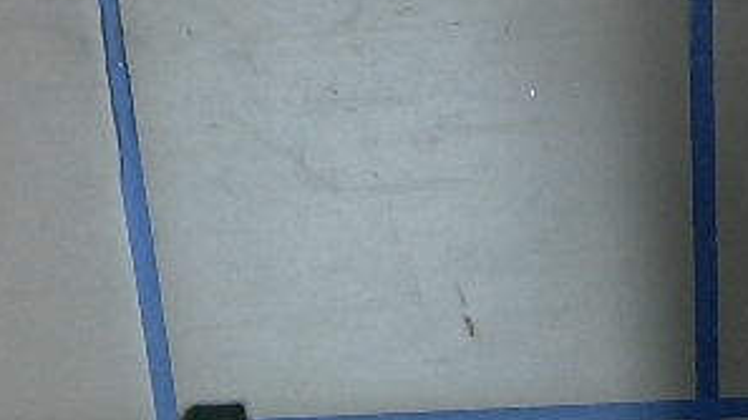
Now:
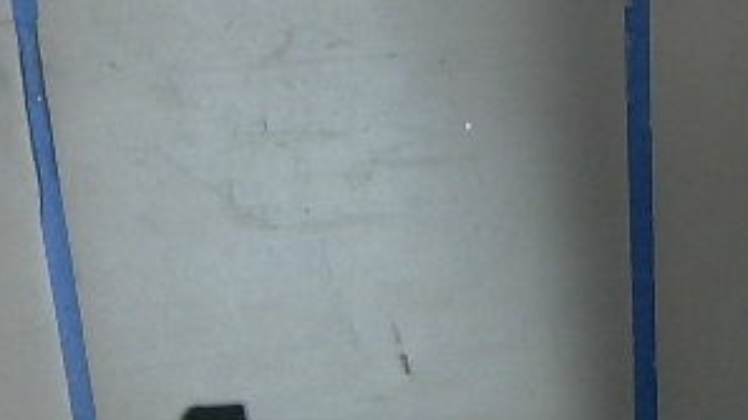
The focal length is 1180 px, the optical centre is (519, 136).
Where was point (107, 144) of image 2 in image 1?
[184, 109]
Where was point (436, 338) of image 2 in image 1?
[500, 302]
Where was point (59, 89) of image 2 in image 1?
[139, 55]
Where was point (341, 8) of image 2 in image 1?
out of view
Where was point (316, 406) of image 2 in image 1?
[382, 367]
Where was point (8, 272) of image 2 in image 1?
[90, 233]
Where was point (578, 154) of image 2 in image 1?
[640, 122]
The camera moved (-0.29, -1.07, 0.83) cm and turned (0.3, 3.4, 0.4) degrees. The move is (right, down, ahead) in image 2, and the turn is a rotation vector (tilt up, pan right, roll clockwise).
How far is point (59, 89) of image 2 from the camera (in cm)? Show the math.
Match in image 1: (139, 55)
Lens distortion: small
Without the rotation = (139, 55) rotated by (-0.3, -3.4, -0.4) degrees = (60, 63)
Parallax in y = 63 - 89 = -26 px
Pixels from centre = 63 - 136 = -73 px
Depth = (focal length * move down - pixels from centre * move ahead) / parallax = (1180 * (-1.07) - (-73) * 0.83) / (-26) = (-1262.6 - (-60.59)) / (-26) = -1202.01 / (-26) = 46.2 cm
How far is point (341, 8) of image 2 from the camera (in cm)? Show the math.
Match in image 1: out of view, so can't triangulate
Depth ~ 46.6 cm
